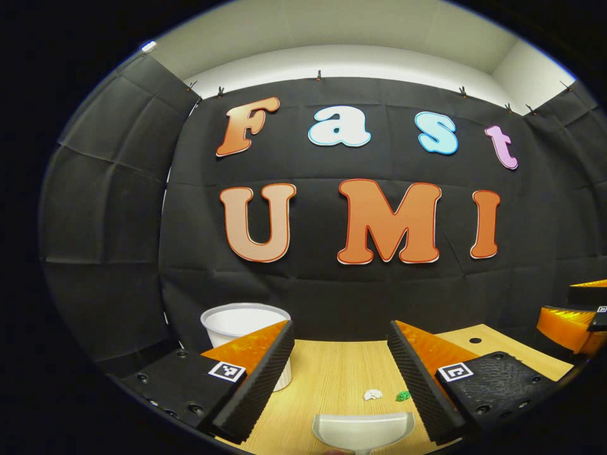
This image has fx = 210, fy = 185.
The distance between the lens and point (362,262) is 0.570 meters.
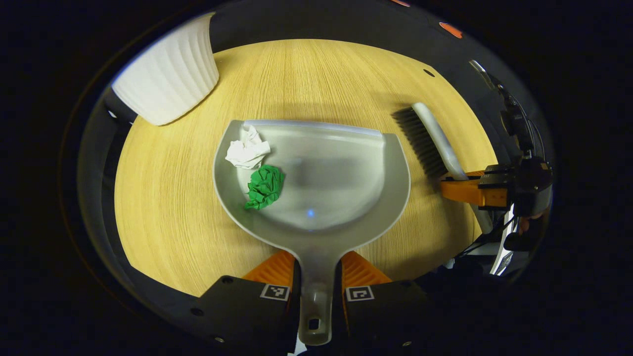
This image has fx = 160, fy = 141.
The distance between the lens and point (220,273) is 0.136 meters.
